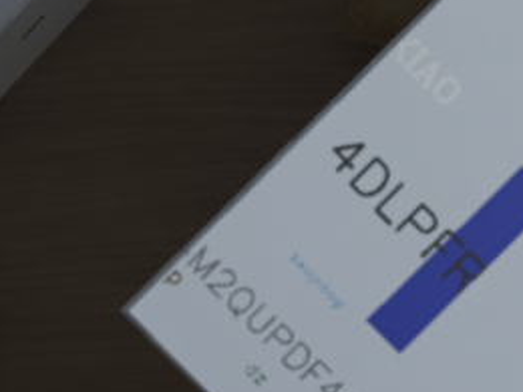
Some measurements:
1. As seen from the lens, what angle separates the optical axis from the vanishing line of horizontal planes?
86 deg
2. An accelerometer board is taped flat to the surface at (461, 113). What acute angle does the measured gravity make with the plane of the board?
90 deg
